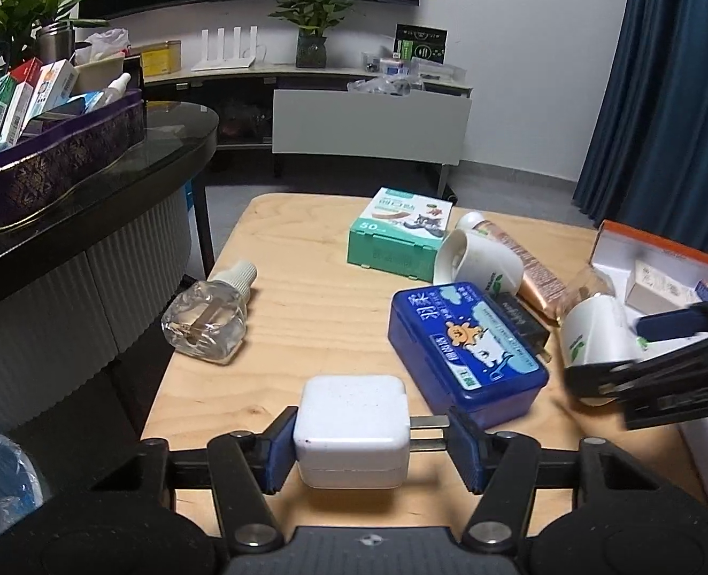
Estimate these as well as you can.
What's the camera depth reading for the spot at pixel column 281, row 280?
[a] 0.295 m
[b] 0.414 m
a

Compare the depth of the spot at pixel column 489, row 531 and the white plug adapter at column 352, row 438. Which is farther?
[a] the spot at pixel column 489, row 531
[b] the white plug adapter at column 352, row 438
b

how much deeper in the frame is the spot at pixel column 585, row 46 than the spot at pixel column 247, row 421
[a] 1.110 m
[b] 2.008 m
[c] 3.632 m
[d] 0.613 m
a

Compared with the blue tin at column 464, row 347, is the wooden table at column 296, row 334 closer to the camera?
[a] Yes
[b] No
b

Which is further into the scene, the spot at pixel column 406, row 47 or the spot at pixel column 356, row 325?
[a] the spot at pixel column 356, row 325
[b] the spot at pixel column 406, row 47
b

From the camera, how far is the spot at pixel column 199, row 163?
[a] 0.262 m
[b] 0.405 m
b

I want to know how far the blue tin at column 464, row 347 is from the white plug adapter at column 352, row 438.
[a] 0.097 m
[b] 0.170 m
a

